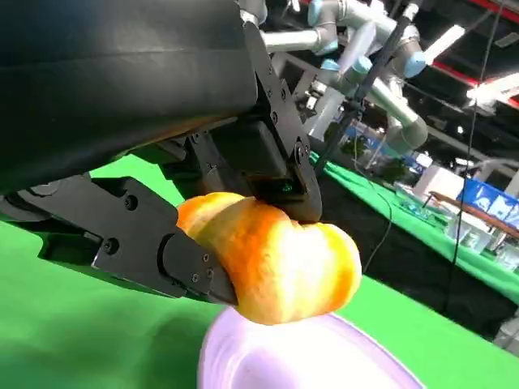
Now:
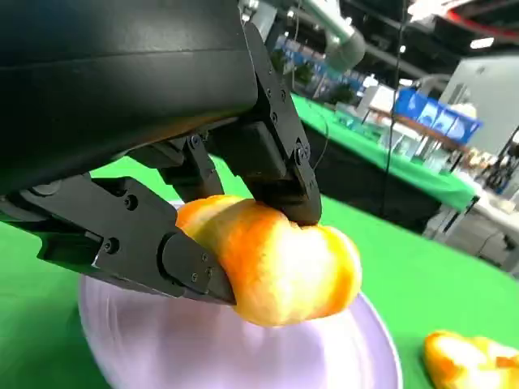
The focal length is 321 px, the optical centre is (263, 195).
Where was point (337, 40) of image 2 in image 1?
[400, 124]
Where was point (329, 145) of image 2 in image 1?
[391, 228]
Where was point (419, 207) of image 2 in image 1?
[490, 306]
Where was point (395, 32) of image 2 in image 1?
[452, 114]
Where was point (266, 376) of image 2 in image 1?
out of view
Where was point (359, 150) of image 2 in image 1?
[424, 238]
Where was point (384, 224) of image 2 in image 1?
[459, 329]
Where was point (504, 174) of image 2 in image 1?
out of view
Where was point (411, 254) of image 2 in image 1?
[496, 373]
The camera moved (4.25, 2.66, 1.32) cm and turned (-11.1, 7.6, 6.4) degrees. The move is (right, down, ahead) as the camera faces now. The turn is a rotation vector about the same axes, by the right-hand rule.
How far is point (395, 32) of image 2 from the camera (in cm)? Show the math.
Match in image 1: (452, 114)
Lens distortion: small
Without the rotation = (452, 114) rotated by (11.1, -7.6, -6.4) degrees = (397, 33)
Parallax in x = 397 - 395 = 2 px, too small to triangulate
Depth by eye: about 504.3 cm
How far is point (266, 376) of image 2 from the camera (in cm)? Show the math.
Match in image 1: out of view, so can't triangulate
Depth by eye: about 16.9 cm
